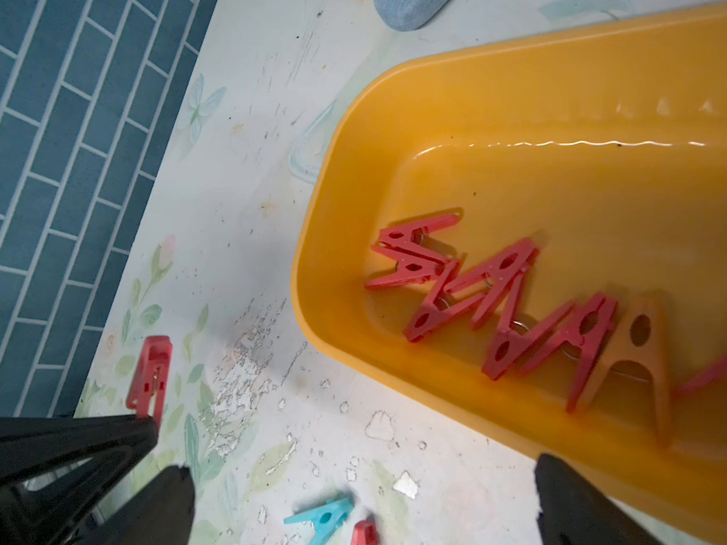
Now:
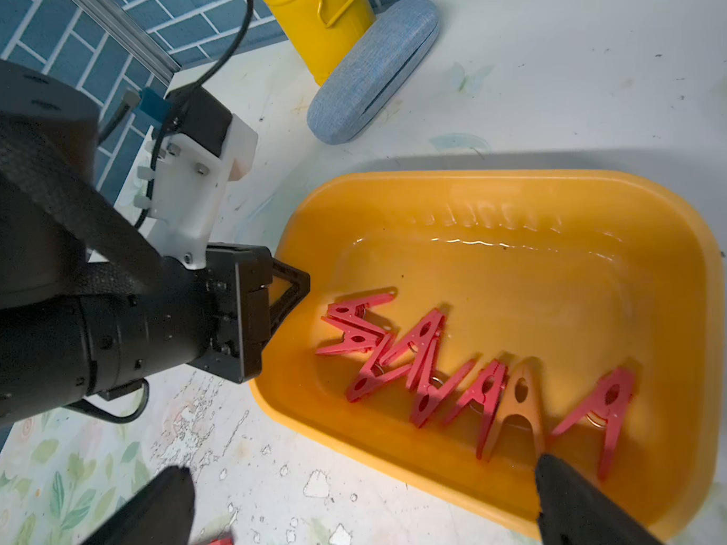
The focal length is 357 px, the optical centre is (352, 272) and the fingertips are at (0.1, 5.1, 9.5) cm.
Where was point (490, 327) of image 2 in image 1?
[594, 253]
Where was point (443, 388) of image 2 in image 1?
[528, 334]
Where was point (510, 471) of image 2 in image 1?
[612, 430]
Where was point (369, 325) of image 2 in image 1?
[427, 252]
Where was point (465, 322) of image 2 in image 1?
[558, 248]
